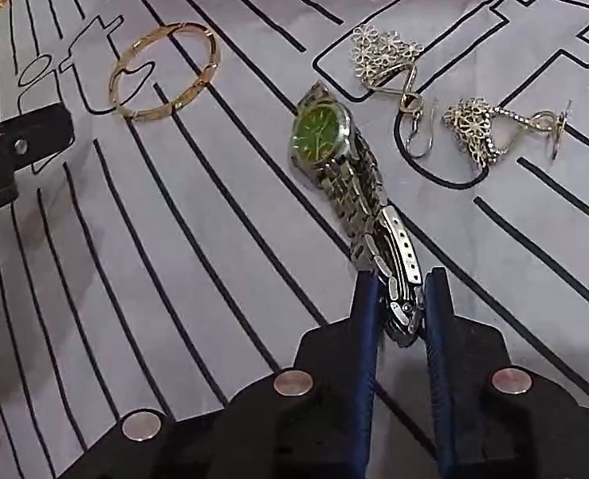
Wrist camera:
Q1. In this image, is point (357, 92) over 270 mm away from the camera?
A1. No.

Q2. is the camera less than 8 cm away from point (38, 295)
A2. No.

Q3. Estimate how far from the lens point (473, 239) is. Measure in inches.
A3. 5.1 in.

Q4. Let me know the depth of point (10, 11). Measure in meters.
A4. 0.331 m.

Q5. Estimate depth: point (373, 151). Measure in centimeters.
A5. 15.3 cm.

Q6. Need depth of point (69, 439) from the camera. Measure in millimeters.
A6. 150 mm.

